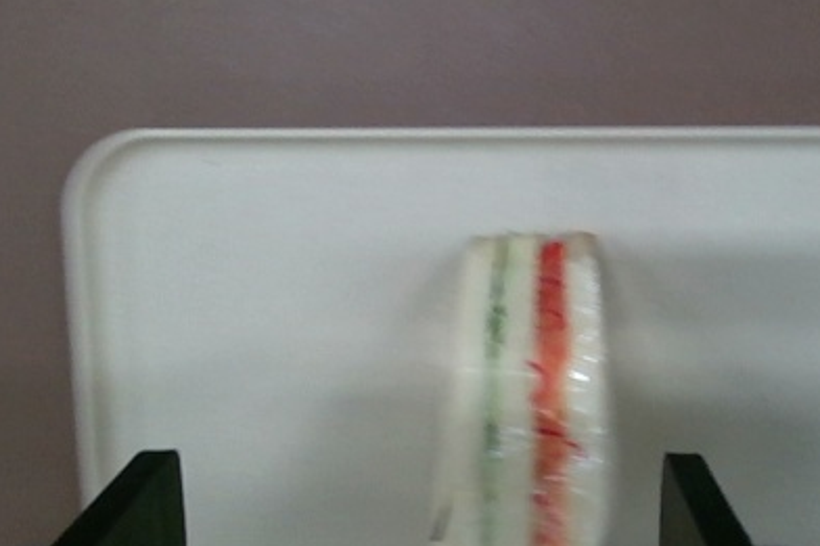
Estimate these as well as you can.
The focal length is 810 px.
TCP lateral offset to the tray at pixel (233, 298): left by 88 millimeters
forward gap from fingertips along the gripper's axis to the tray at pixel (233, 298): 159 millimeters
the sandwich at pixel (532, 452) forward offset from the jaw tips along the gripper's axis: 86 millimeters
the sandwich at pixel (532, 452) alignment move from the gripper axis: right by 26 millimeters and down by 41 millimeters
